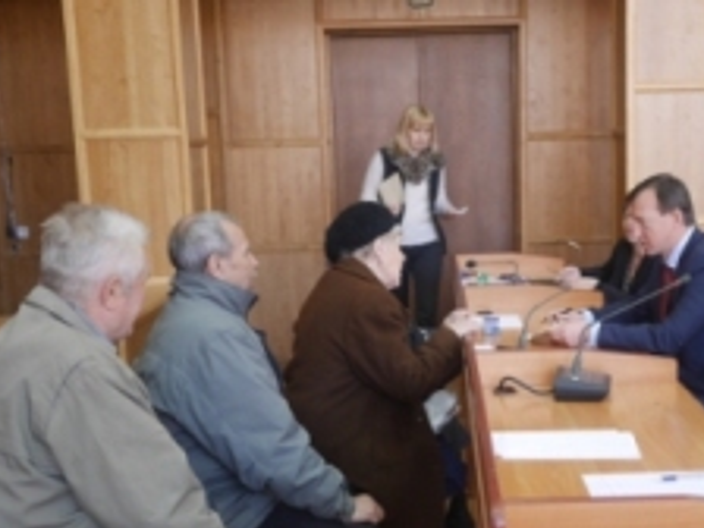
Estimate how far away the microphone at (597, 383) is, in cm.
350.3
